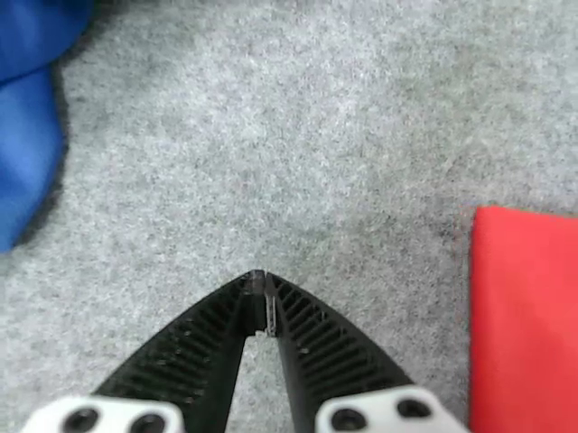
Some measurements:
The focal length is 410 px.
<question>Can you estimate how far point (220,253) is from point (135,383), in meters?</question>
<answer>0.069 m</answer>
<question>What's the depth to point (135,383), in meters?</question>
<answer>0.083 m</answer>
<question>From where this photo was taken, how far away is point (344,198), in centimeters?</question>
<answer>15.5 cm</answer>
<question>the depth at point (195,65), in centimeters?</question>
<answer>15.3 cm</answer>
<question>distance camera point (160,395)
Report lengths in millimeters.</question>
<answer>80 mm</answer>
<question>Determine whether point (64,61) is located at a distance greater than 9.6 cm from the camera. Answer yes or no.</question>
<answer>yes</answer>
